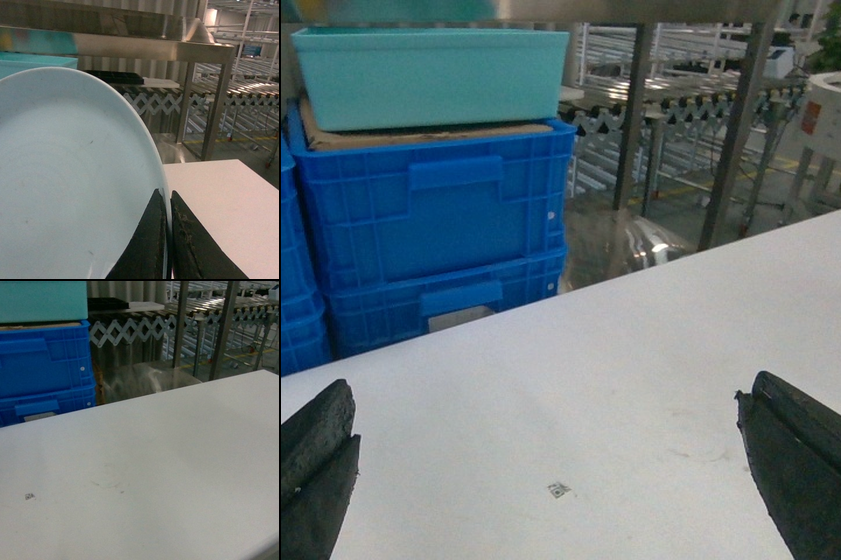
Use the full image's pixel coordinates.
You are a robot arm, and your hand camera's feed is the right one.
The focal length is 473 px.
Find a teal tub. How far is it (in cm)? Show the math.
Position in the image: (431, 71)
Opposite edges: (304, 79), (561, 79)
Size in the image = 561 - 304 = 257 px
Real size ~ 29.9 cm
Depth = focal length * real size / size in the image = 473 * 29.9 / 257 = 55.0 cm
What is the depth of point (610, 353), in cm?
52.1
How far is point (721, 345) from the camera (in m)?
0.537
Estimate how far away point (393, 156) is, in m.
0.481
